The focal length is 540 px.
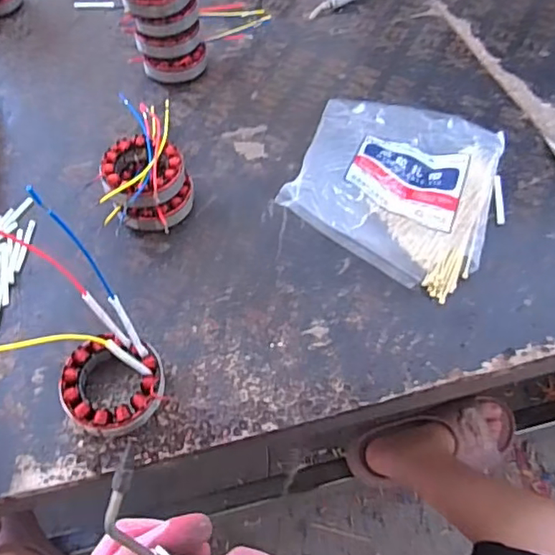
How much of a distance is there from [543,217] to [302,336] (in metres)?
0.289

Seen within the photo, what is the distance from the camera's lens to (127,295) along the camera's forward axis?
0.526m

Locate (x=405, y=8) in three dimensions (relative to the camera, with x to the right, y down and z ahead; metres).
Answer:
(0.181, -0.392, 0.792)

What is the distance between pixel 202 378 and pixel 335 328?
13.4cm

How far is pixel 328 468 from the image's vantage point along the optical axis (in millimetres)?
842

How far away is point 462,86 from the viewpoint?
2.310 ft

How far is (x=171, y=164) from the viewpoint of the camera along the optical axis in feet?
1.776

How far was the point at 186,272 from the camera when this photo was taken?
1.796 ft

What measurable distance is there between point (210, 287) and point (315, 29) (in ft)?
1.482

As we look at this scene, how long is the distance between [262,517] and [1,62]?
838mm

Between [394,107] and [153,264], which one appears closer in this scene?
[153,264]

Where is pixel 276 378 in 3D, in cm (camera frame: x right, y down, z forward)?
(-0.4, 8.9, 49.1)

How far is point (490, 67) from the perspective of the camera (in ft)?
2.371

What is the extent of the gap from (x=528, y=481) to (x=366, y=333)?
0.656 metres

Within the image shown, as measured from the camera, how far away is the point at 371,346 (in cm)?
51.3

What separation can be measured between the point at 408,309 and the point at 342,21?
470 millimetres

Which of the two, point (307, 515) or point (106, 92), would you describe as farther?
point (307, 515)

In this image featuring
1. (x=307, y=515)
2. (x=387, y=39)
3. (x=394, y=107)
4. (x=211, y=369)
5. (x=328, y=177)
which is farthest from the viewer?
(x=307, y=515)

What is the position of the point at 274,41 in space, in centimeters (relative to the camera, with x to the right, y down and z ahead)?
(-0.7, -33.8, 75.7)

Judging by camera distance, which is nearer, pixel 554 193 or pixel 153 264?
pixel 153 264

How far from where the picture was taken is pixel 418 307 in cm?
53.6

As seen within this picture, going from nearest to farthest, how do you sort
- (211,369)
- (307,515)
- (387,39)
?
(211,369) → (387,39) → (307,515)

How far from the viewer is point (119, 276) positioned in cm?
53.7
